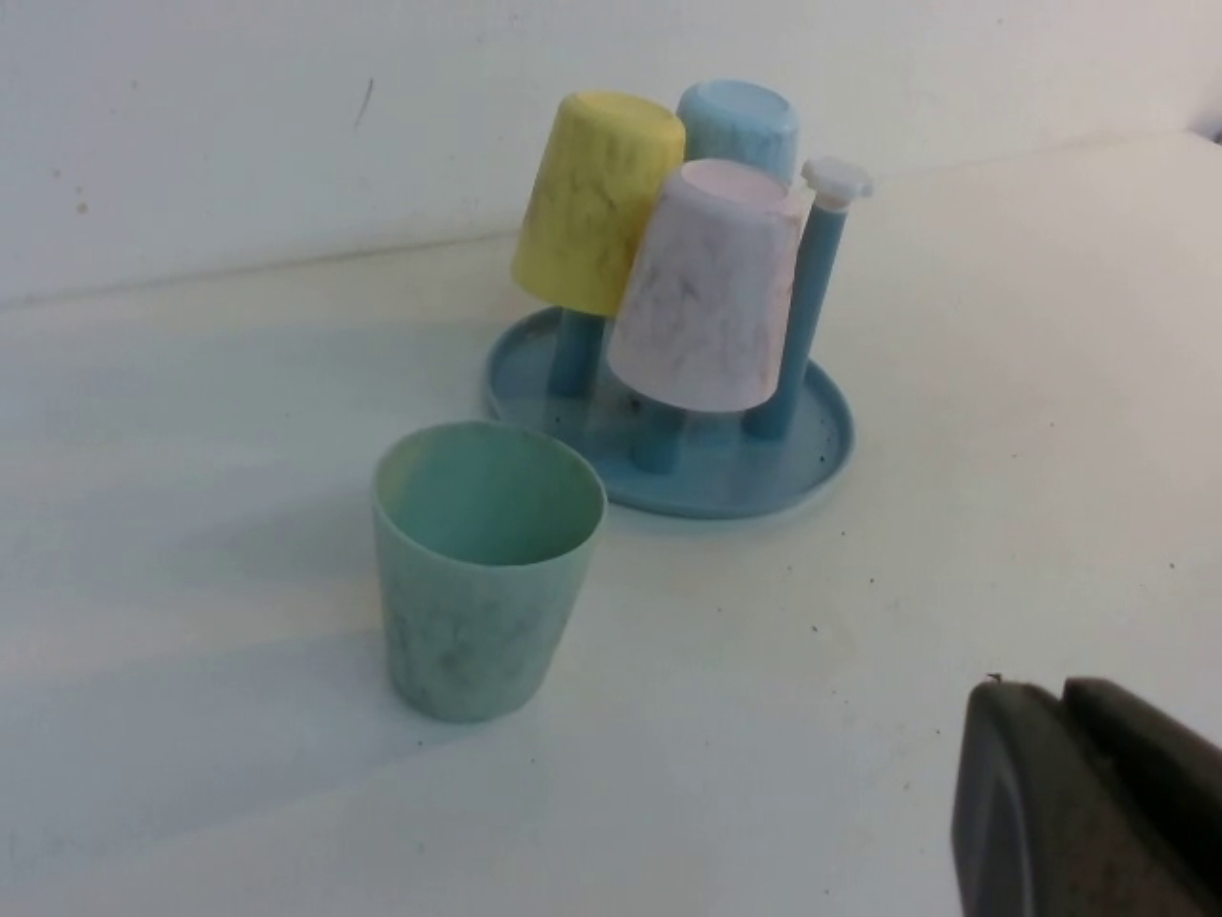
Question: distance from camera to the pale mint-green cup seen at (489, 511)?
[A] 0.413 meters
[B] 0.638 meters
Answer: [A] 0.413 meters

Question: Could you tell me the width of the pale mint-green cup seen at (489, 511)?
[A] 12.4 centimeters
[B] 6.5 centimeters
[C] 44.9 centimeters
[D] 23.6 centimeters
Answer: [B] 6.5 centimeters

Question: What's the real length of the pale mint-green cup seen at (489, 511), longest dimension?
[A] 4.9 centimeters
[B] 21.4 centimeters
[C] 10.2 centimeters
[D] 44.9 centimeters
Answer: [C] 10.2 centimeters

